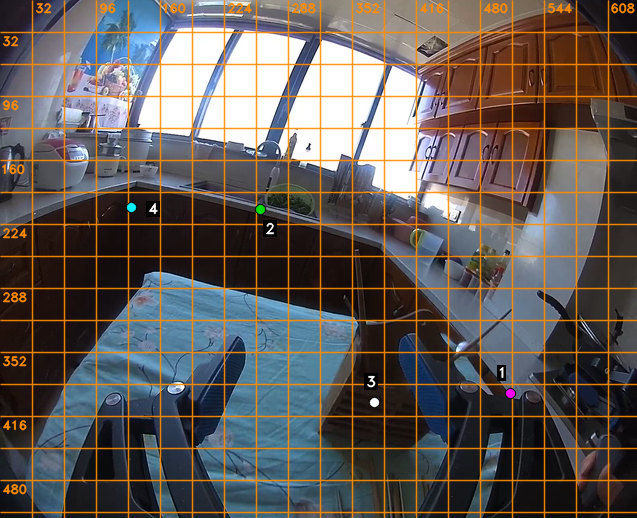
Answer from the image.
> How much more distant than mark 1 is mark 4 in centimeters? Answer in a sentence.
The distance from the camera to mark 4 minus the distance to mark 1 comes out to 60.1 cm.
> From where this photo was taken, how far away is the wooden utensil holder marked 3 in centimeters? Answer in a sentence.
From the lens, the wooden utensil holder marked 3 is about 21.6 cm away.
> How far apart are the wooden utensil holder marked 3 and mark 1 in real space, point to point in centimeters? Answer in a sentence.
A string stretched from the wooden utensil holder marked 3 to mark 1 would measure 43.7 cm.
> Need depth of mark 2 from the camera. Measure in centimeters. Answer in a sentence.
The camera is separated from mark 2 by 112.2 cm.
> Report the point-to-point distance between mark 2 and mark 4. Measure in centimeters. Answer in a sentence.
Going straight from mark 2 to mark 4 covers 73.3 cm.
